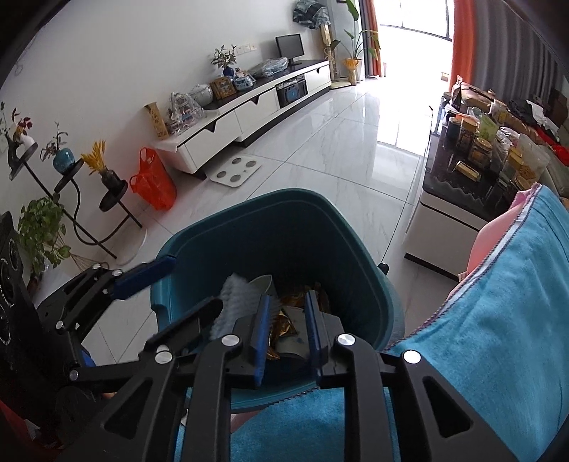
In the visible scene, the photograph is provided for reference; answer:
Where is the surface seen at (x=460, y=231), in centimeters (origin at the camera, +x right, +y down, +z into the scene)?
(57.8, -5.2, 55.4)

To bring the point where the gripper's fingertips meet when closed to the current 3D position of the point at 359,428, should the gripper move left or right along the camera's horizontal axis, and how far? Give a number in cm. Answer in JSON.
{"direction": "right", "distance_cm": 1.8}

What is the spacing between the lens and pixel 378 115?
1696mm

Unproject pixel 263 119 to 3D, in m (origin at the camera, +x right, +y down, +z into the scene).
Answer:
(-0.188, -1.065, 1.606)

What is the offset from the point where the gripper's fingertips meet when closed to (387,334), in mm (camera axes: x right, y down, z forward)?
(70, 25, 3)

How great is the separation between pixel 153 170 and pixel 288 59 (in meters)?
1.941

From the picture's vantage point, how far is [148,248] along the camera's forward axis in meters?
1.171

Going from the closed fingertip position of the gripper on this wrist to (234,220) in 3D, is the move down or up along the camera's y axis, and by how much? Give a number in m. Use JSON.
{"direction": "up", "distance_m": 0.066}

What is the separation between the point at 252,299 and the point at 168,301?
110 mm

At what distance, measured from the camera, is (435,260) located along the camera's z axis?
2.424 feet

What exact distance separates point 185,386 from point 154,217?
61.51 inches

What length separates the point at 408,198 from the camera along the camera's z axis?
42.85 inches

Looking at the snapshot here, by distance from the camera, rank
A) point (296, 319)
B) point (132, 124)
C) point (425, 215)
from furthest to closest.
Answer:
1. point (132, 124)
2. point (425, 215)
3. point (296, 319)

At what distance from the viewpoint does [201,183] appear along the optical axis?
1424mm

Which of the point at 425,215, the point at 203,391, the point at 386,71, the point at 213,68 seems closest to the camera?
the point at 203,391

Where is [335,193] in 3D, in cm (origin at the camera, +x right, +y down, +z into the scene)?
(27.6, -29.8, 117.6)

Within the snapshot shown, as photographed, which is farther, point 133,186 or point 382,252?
point 133,186

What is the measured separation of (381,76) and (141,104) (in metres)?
3.273

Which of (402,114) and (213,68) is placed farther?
(402,114)

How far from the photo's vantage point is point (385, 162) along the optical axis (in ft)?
4.219

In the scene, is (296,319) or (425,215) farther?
(425,215)

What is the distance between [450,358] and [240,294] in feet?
0.757

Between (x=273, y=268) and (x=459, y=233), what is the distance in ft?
2.166

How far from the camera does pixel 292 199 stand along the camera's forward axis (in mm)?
229

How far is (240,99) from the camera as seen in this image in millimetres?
1323

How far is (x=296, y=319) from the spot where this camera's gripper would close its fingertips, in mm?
155

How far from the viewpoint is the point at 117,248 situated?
1.234m
